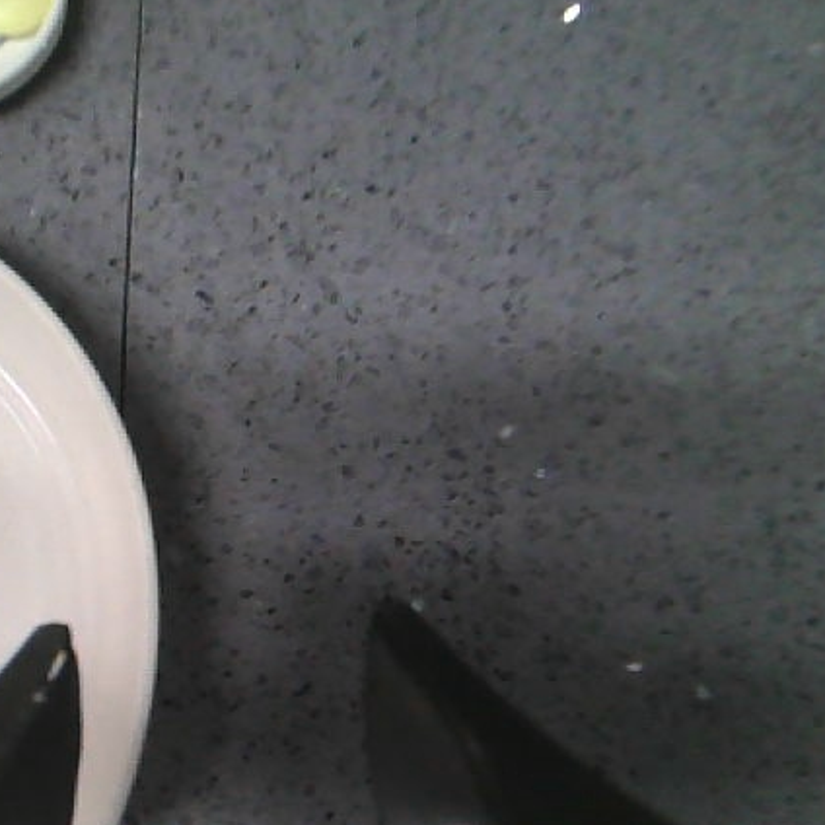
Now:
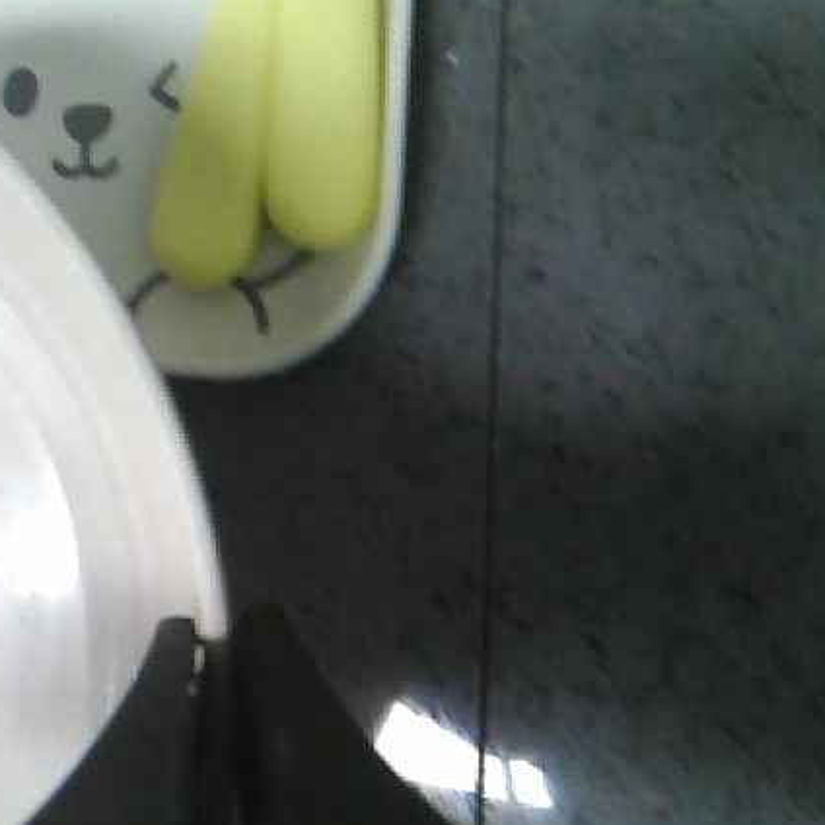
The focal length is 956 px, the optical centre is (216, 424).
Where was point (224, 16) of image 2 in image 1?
out of view
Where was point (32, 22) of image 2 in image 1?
out of view
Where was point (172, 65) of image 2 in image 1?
out of view
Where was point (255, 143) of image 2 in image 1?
out of view
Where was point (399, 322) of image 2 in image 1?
[69, 98]
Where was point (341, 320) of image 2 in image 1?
[21, 77]
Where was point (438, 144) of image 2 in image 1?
out of view
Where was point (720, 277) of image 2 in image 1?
[287, 67]
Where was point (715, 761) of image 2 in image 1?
[290, 383]
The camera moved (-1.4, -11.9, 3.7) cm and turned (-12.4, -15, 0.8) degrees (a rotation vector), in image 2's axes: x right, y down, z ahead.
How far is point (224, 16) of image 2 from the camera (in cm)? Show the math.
In image 1: out of view, so can't triangulate
Depth ≈ 20.2 cm
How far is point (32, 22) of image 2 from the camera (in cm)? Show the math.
In image 1: out of view, so can't triangulate
Depth ≈ 22.5 cm
